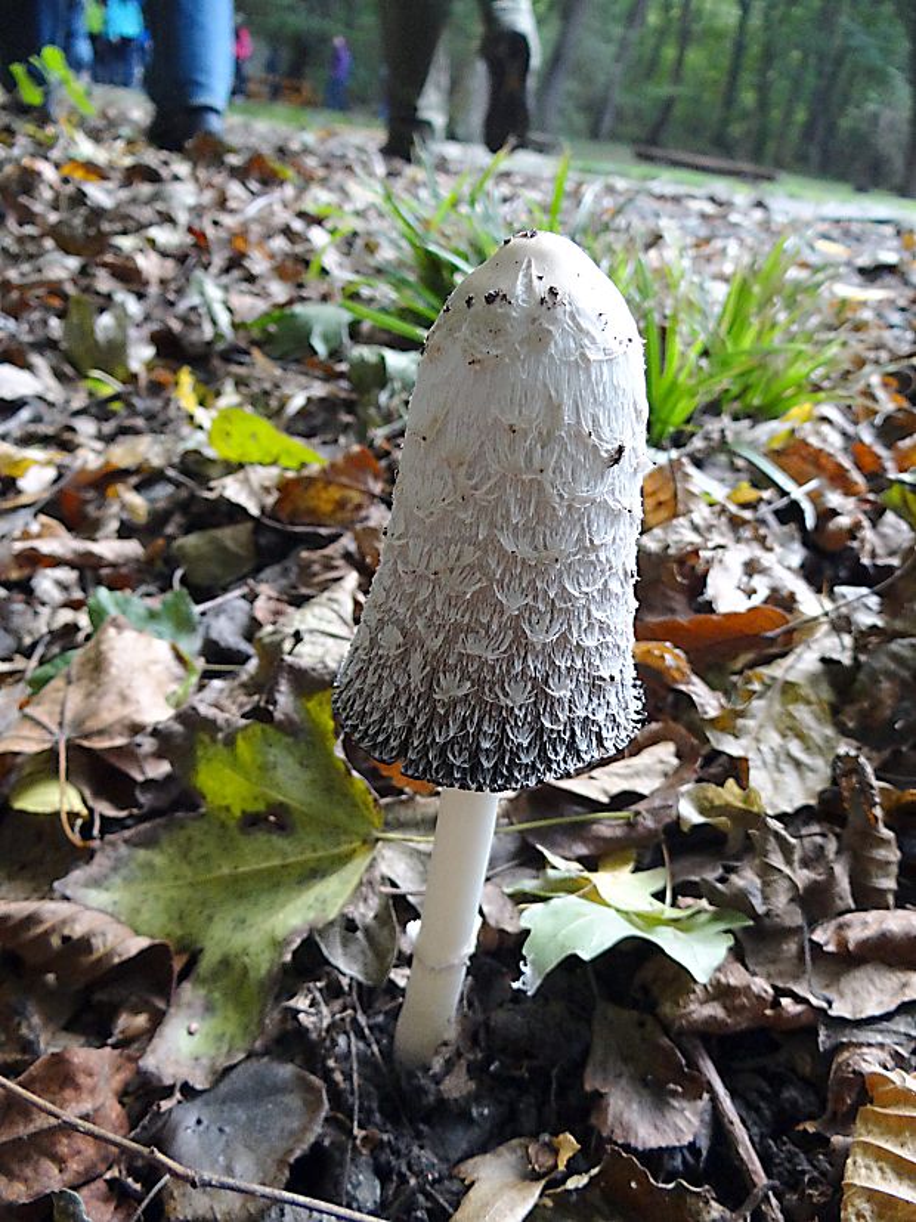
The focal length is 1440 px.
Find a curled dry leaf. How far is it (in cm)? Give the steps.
Pixel: (720, 1001)
Opposite edges: (640, 981), (816, 1017)
Span in the image = √((816 - 640)² + (1017 - 981)²) = 180 px
True span ≈ 3.6 cm
Depth = focal length · true span / span in the image = 1440 · 3.6 / 180 = 28.8 cm
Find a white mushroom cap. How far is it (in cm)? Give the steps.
Pixel: (508, 534)
Opposite edges: (469, 786), (557, 237)
Span in the image = √((557 - 469)² + (786 - 237)²) = 556 px
True span ≈ 9.0 cm
Depth = focal length · true span / span in the image = 1440 · 9.0 / 556 = 23.3 cm
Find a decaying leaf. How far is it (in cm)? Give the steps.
Pixel: (238, 876)
Opposite edges: (147, 1066), (327, 693)
Span in the image = √((327 - 147)² + (1066 - 693)²) = 414 px
True span ≈ 8.6 cm
Depth = focal length · true span / span in the image = 1440 · 8.6 / 414 = 29.9 cm
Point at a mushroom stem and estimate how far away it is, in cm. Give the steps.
Pixel: (445, 922)
Opposite edges: (412, 1067), (472, 792)
Span in the image = √((472 - 412)² + (1067 - 792)²) = 281 px
True span ≈ 5.4 cm
Depth = focal length · true span / span in the image = 1440 · 5.4 / 281 = 27.7 cm
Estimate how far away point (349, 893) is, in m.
0.292
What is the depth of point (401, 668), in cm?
24.2
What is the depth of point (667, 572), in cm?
37.1
